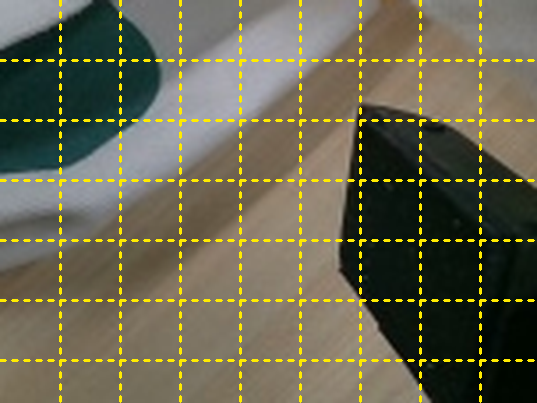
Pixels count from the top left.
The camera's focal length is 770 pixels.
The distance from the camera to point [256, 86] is 15.2 cm.
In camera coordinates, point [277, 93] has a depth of 15.4 cm.
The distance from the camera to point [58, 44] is 15.5 cm.
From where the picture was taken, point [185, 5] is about 16.1 cm away.
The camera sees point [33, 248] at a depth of 13.9 cm.
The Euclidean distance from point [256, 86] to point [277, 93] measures 0.5 cm.
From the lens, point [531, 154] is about 18.5 cm away.
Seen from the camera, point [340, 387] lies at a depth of 16.5 cm.
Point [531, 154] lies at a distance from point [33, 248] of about 11.2 cm.
